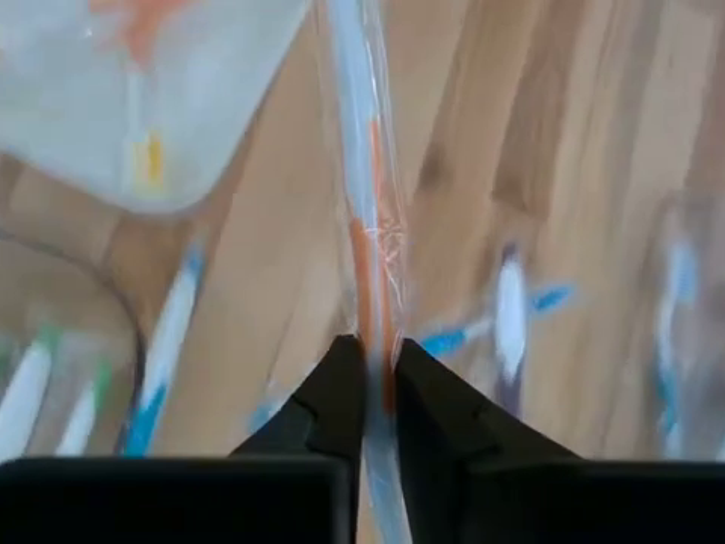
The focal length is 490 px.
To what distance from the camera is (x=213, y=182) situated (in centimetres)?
22.8

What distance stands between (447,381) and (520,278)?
20.7cm

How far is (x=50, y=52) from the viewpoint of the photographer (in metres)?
0.20

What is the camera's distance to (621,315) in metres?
0.30

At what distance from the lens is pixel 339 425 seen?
2.61 inches

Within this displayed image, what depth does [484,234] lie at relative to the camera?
27.2 cm

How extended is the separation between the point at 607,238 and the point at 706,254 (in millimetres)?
74

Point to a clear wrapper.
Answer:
[366,259]

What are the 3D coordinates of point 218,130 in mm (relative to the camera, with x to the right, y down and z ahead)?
(-69, -67, 230)

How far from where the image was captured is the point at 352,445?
6.2cm

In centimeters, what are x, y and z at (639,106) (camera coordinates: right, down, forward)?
(17.0, -10.2, 31.3)

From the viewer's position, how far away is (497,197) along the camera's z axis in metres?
0.28

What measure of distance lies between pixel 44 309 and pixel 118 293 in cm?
3.0

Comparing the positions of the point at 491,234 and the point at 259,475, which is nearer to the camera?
the point at 259,475

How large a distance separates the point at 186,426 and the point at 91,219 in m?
0.10

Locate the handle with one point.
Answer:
(369, 327)

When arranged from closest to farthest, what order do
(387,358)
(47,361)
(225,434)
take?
(387,358) → (47,361) → (225,434)

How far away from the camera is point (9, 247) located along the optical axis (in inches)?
7.80
